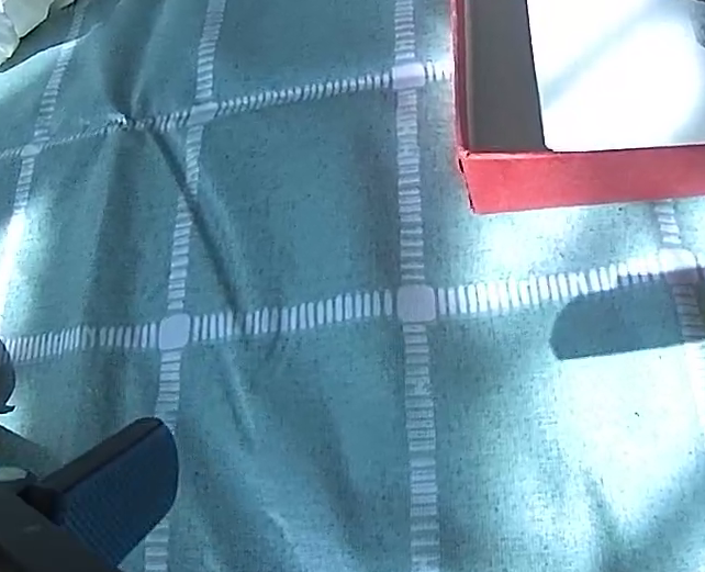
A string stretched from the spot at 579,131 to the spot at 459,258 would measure 66 millimeters.
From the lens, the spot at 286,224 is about 304 millimeters away.
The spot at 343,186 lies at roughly 304 millimeters from the camera.
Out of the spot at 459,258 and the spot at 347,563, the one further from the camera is the spot at 459,258.
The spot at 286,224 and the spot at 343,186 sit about 26 millimeters from each other.
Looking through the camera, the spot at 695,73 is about 288 millimeters away.
